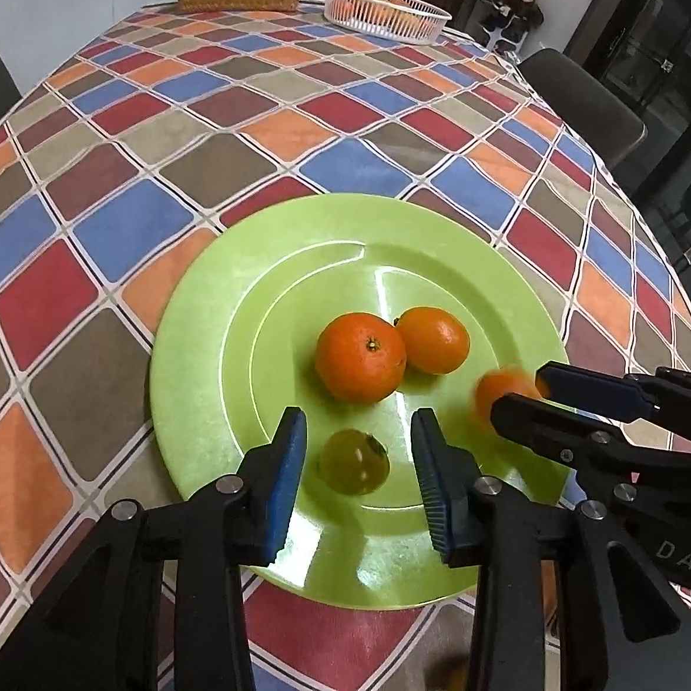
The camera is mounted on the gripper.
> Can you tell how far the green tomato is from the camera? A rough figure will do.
The depth at the green tomato is 5 inches.
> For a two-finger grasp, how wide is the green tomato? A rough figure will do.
To grasp the green tomato, the gripper must open about 1 inch.
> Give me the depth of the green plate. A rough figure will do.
The z-distance from the camera to the green plate is 6 inches.
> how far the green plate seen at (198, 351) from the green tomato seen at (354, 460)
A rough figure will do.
The actual distance between the green plate and the green tomato is close to 3 inches.
